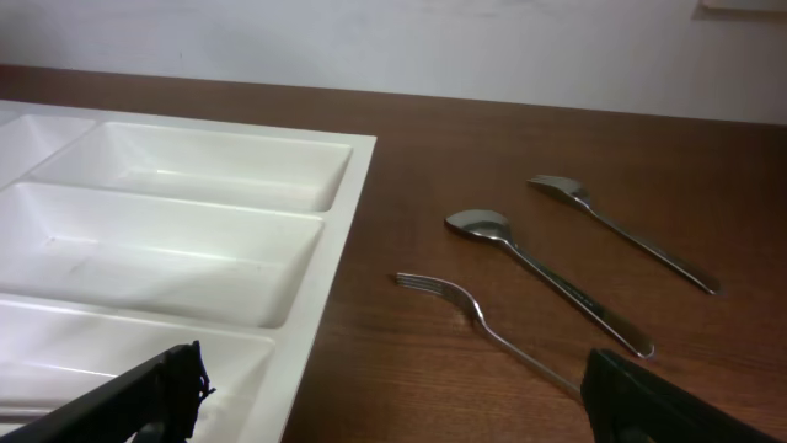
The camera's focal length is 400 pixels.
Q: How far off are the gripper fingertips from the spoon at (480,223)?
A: Close to 27.5 cm.
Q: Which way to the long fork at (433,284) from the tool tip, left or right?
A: The answer is right.
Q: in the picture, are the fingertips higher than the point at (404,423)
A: Yes.
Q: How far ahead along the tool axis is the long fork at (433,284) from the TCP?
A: It's 19.1 cm.
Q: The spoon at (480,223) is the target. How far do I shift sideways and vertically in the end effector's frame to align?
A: Aligning the claw with the spoon at (480,223) in the gripper's frame takes 7.9 cm right and 7.9 cm down.
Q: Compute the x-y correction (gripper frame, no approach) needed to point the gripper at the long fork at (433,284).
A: The gripper should go 3.3 cm right and 10.4 cm down.
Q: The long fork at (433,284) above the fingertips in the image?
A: Yes.
